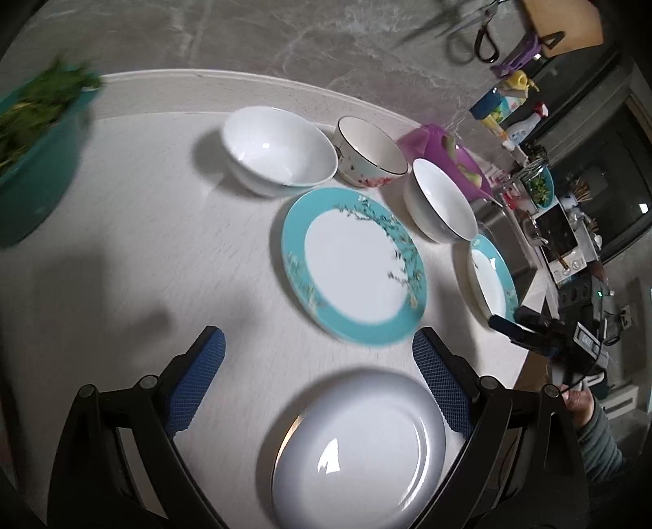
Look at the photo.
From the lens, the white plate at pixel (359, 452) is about 19.2 cm away.
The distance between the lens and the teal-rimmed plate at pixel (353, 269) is 29.0 cm.
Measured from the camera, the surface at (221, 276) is 21.4 cm away.
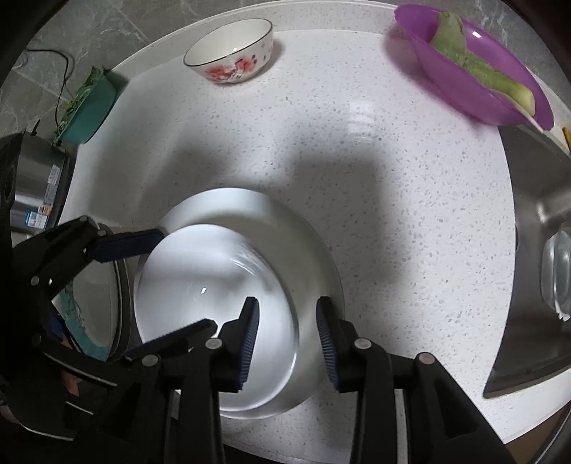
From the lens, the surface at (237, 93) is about 22.2 cm away.
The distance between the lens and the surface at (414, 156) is 17.4 cm.
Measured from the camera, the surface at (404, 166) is 17.6 cm away.
